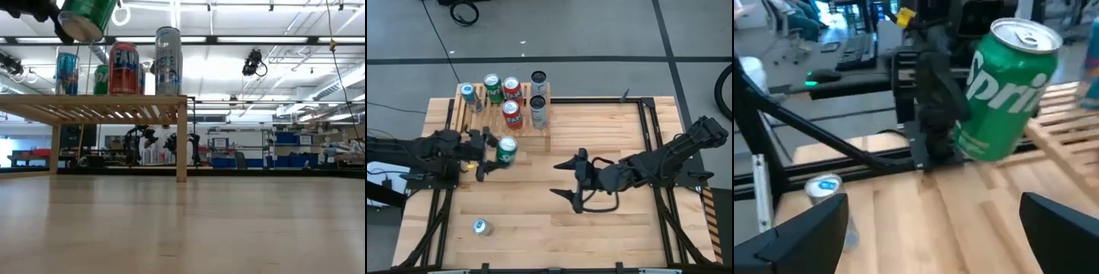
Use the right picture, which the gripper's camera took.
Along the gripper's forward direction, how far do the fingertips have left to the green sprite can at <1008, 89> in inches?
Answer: 5
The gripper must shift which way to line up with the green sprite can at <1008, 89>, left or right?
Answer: right
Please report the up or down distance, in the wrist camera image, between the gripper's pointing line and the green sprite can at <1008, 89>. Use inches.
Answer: up 1
